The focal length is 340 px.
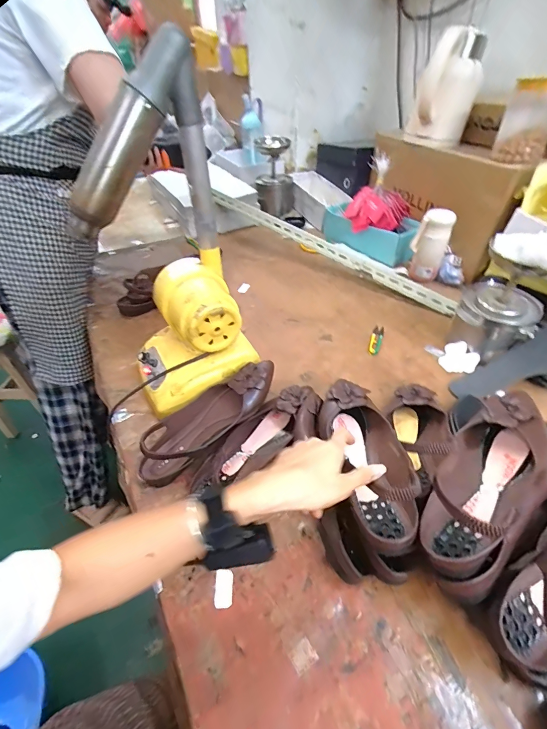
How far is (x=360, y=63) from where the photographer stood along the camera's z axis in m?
1.159

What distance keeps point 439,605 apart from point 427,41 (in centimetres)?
141.6

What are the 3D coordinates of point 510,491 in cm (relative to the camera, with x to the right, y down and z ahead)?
(27.4, 14.7, 38.8)

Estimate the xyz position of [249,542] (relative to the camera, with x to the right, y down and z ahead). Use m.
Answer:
(-0.025, 0.179, 0.338)

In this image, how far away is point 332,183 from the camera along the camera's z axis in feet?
4.014

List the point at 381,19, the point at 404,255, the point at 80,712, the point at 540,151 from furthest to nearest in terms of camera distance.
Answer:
the point at 381,19
the point at 404,255
the point at 540,151
the point at 80,712

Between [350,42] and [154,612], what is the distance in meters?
1.888

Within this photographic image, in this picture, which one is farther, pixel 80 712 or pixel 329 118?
pixel 329 118

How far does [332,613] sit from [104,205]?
572 millimetres

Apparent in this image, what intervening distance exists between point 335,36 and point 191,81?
0.993 metres

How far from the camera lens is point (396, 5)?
1.027 m

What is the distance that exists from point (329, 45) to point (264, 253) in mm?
726

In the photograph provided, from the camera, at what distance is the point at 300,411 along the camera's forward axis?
1.768 ft

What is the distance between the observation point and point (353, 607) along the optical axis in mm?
395

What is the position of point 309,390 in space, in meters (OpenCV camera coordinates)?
(0.062, 0.046, 0.580)

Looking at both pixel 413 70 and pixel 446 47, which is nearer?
pixel 446 47

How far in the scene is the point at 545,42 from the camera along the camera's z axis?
813 mm

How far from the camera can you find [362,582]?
412 mm

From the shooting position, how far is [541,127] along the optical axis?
0.705 m

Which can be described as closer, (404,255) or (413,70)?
(404,255)

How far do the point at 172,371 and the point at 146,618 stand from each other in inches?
33.04

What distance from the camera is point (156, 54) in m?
0.387

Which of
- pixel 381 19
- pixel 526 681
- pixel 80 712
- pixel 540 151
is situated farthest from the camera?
pixel 381 19
